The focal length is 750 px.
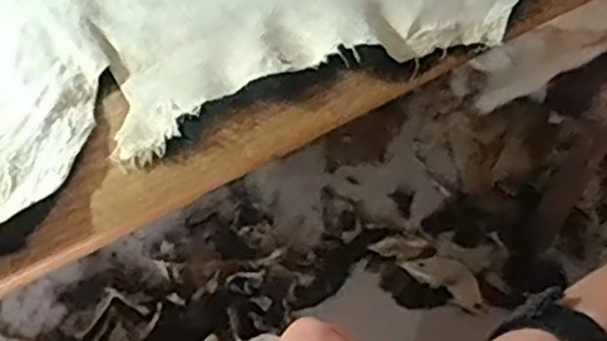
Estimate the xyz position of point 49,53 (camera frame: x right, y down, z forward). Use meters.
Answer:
(-0.190, -0.088, 0.549)

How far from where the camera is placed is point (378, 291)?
4.802 feet

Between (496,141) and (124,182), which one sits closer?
(124,182)

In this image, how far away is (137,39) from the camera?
55.9 centimetres

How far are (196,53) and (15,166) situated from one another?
15.0cm

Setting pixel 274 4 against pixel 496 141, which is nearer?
pixel 274 4

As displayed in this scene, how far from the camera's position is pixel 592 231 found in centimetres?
152.7

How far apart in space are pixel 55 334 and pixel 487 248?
83.5 centimetres

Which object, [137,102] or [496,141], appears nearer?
[137,102]

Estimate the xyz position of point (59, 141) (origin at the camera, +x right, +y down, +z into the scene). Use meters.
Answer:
(-0.171, -0.021, 0.521)

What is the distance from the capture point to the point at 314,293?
1.45 m

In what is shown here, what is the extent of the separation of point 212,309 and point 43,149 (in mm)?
922

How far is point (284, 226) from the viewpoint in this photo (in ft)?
4.88

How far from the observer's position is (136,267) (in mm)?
1454

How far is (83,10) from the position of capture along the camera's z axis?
559 mm

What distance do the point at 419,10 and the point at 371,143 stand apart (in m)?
1.01

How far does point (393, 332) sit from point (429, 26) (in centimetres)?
97.8

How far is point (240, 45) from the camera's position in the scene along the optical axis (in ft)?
1.81

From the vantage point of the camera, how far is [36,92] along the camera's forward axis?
0.54 metres

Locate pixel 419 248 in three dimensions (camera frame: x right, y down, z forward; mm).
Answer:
(224, 149, 1492)

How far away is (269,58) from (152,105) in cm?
9.1
